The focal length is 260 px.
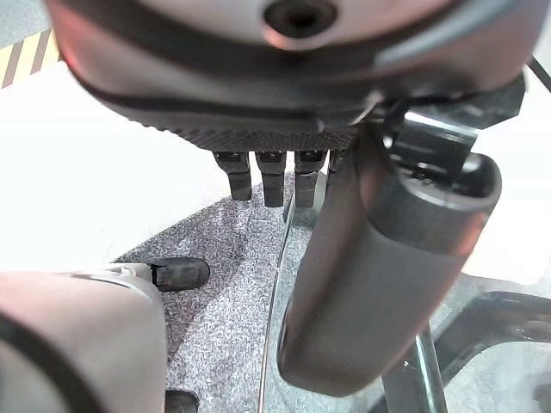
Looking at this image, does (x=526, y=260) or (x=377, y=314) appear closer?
(x=377, y=314)

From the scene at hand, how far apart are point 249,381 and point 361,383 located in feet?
1.848

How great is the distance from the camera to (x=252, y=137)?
0.076 m

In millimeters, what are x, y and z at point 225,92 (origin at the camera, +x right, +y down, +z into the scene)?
(-13, -26, 55)

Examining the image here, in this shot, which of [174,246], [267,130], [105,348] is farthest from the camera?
[174,246]

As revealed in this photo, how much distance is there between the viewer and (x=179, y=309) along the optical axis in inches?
21.13

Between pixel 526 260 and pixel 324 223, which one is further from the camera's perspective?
pixel 526 260

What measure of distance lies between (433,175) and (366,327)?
0.043 meters

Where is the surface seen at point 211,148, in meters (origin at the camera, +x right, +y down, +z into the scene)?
(-0.025, -0.023, 0.086)

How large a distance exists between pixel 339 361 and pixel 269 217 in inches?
20.93

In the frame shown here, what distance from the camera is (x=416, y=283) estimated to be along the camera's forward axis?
6.2cm

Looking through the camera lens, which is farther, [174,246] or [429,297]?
[174,246]

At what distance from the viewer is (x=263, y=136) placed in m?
0.076

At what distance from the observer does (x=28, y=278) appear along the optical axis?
0.160 m

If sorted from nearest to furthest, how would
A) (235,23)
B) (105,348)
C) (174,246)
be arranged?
(235,23) < (105,348) < (174,246)

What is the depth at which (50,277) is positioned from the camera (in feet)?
0.570

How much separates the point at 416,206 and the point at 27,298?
0.189 m

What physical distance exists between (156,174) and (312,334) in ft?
1.921

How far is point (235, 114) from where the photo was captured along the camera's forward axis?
0.060 m

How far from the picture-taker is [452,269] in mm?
60

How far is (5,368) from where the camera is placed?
0.104m

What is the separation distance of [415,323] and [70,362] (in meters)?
0.154

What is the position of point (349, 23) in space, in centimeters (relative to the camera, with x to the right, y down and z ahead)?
(1.0, -3.2, 4.3)
